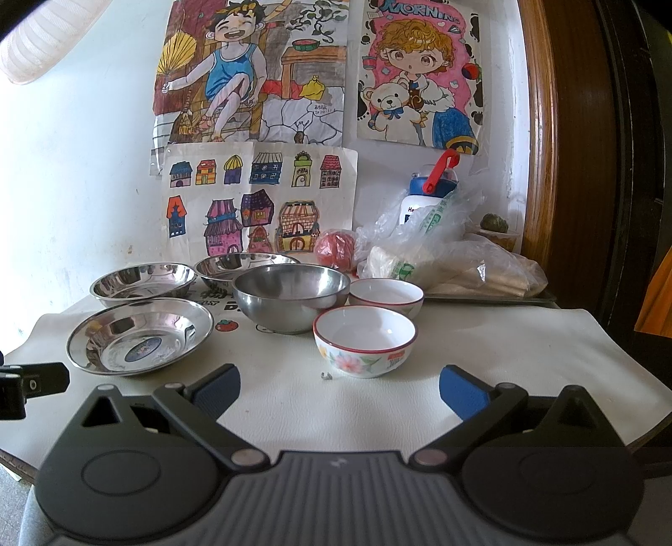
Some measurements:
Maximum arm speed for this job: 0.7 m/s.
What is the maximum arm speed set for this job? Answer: 0.7 m/s
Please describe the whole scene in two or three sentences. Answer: A table with a pale cover holds several shiny metal dishes and bowls, two white bowls with red rims, and some plastic bags towards the back. Colourful drawings of cartoon characters and little houses hang on the wall behind it. A dark gripper with two jaws reaches in from the bottom of the view.
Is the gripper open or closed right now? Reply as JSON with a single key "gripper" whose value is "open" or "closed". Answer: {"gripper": "open"}
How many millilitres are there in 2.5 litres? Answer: 2500 millilitres
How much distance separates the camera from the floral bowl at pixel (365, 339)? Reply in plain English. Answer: I'd estimate 28.1 cm.
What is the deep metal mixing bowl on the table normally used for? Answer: It is normally used for mixing or holding food ingredients.
